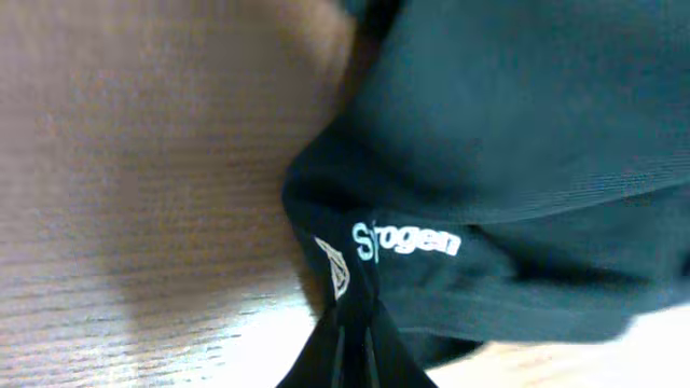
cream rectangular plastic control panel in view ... False
